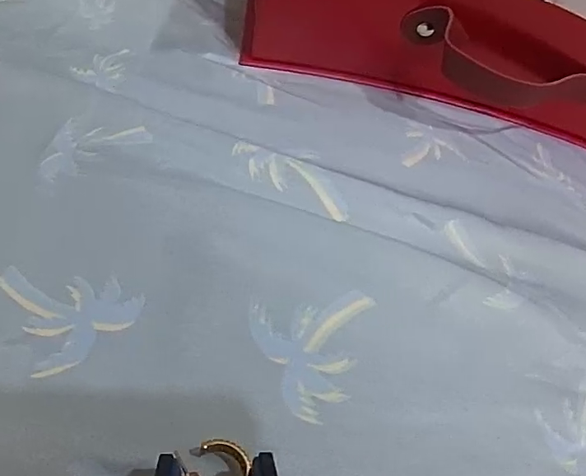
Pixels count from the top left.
Query: Which is nearer to us in this shot, the pale blue palm-print sheet at (132, 214) or the surface at (546, 445)?
Result: surface at (546, 445)
Query: Distance of the open red box at (462, 25) from the lens? Give it in mm. A rough figure will do.
Result: 264
Query: Compare the surface at (11, 413) with the surface at (8, 197): which one is closer to the camera?
Result: surface at (11, 413)
Query: So is the surface at (439, 292) further from the camera than 110 mm, would you say? Yes or no?
Result: yes
Query: I'm checking: the surface at (248, 226) further than 93 mm from the camera? Yes or no?
Result: yes
Query: Give me the depth of the surface at (160, 443). Give it in mm. A rough figure will do.
Result: 124
